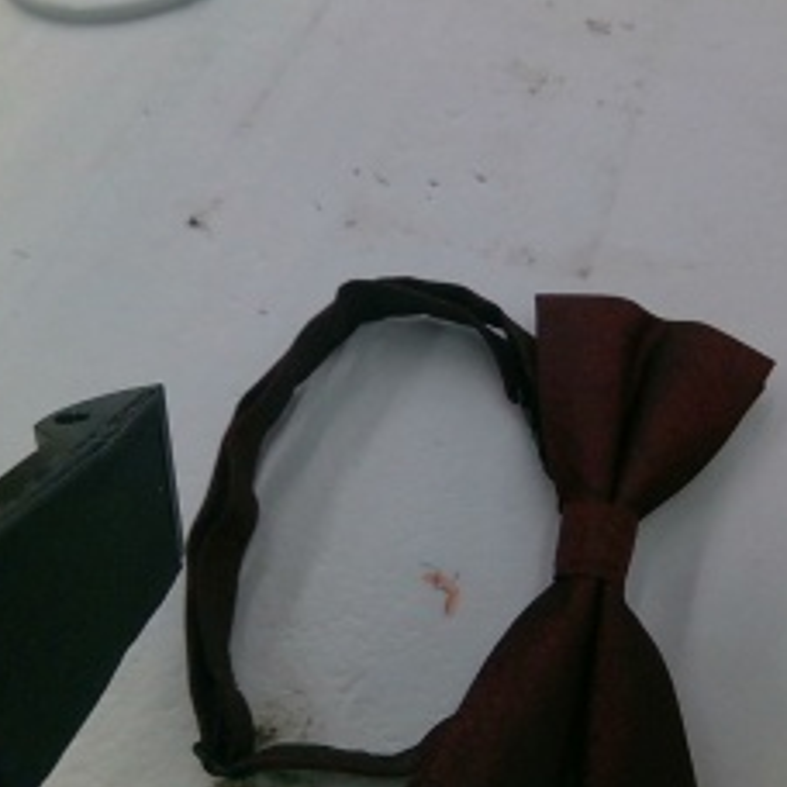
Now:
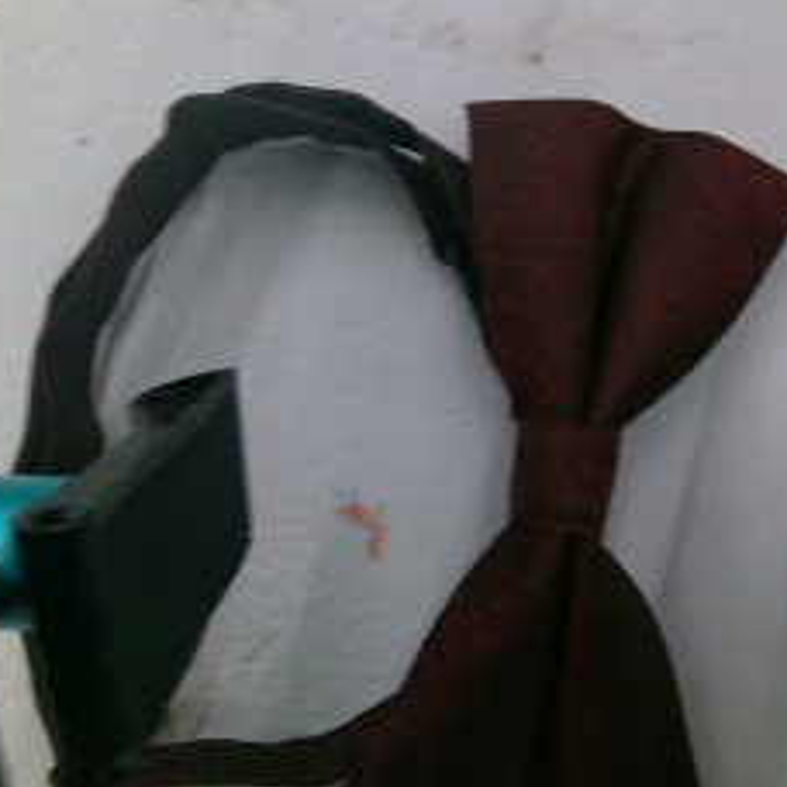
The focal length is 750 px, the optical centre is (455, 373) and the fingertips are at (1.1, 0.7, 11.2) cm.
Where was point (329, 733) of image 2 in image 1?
[401, 753]
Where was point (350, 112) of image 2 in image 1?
[458, 297]
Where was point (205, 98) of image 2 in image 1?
[362, 282]
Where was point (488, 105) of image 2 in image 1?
[550, 296]
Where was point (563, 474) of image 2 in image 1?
[595, 536]
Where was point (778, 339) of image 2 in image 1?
[756, 469]
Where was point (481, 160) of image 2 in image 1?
[544, 331]
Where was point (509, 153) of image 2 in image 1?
[563, 327]
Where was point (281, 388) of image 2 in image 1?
[387, 486]
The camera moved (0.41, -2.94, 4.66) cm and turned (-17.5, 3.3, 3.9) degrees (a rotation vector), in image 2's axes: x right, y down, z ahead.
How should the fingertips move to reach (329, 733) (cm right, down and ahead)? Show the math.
In image 1: (401, 753)
Lens distortion: small
Corrected for the turn = (401, 753) rotated by (17.5, -3.3, -3.9) degrees = (381, 502)
Disparity in y = 502 - 733 = -231 px
Pixels from centre = 502 - 373 = 129 px
Depth = (focal length · move down - pixels from centre · move ahead) / disparity = (750 · (-2.94) - 129 · 4.66) / (-231) = (-2205 - 601.14) / (-231) = -2806.14 / (-231) = 12.1 cm
Right of the camera = (x - centre x) · depth / focal length = (329 - 455) · 12.1 / 750 = -2.0 cm
Down from the camera = (y - centre y) · depth / focal length = (733 - 373) · 12.1 / 750 = 5.8 cm
Offset = (right, down, depth) - fingertips = (-2.0, 5.8, 12.1) - (1.1, 0.7, 11.2) = (-3.1, 5.1, 0.9) cm
Between the fingers? no
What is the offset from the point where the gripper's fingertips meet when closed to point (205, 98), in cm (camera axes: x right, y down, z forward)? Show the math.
In image 1: (362, 282)
Lens distortion: small
Corrected for the turn = (362, 282) rotated by (17.5, -3.3, -3.9) degrees = (292, 40)
Disparity in x = 292 - 205 = 87 px
Pixels from centre = 292 - 455 = -163 px
Depth = (focal length · move right - pixels from centre · move ahead) / disparity = (750 · 0.41 - (-163) · 4.66) / 87 = (307.5 - (-759.58)) / 87 = 1067.08 / 87 = 12.3 cm
Right of the camera = (x - centre x) · depth / focal length = (205 - 455) · 12.3 / 750 = -4.1 cm
Down from the camera = (y - centre y) · depth / focal length = (98 - 373) · 12.3 / 750 = -4.5 cm
Offset = (right, down, depth) - fingertips = (-4.1, -4.5, 12.3) - (1.1, 0.7, 11.2) = (-5.2, -5.2, 1.1) cm
Between the fingers? no
